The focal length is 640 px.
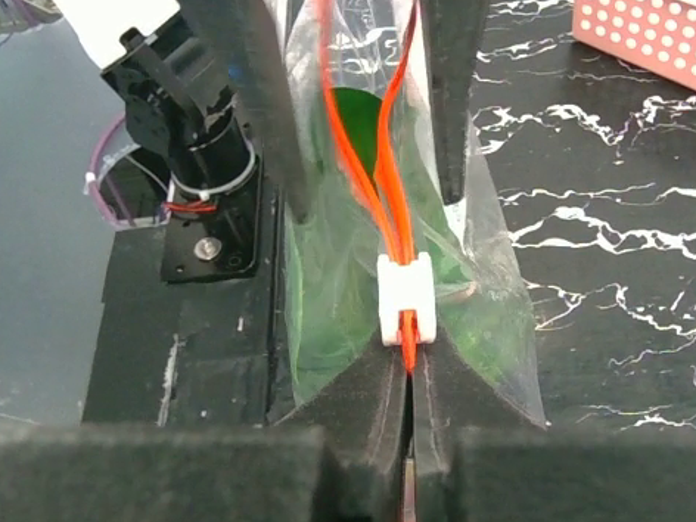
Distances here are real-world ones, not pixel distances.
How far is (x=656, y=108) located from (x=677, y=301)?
0.182m

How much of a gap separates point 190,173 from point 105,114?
17.4cm

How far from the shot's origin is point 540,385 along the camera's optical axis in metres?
0.384

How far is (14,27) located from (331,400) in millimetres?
760

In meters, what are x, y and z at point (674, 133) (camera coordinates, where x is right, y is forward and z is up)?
(0.257, 0.474, 0.100)

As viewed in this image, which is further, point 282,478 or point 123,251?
point 123,251

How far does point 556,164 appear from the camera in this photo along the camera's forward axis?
477mm

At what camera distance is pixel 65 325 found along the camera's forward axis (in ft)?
1.557

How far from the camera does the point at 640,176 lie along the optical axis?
1.501ft

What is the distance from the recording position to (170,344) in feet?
1.474

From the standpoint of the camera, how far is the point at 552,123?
1.645 feet

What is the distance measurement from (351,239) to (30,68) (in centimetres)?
60.2

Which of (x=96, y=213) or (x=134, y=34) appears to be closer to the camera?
(x=134, y=34)

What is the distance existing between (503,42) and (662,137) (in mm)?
174

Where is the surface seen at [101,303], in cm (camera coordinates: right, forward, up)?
(-17.5, 48.0, -2.9)

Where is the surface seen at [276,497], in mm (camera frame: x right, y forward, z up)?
(-3, 33, -12)

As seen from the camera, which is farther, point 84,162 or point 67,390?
point 84,162

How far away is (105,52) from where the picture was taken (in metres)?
0.401

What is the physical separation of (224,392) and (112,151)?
0.262m

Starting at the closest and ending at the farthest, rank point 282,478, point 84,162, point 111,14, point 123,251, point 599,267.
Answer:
point 282,478, point 111,14, point 599,267, point 123,251, point 84,162

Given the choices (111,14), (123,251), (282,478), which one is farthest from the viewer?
(123,251)

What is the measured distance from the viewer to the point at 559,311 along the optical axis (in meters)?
0.409

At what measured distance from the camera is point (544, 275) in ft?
1.398
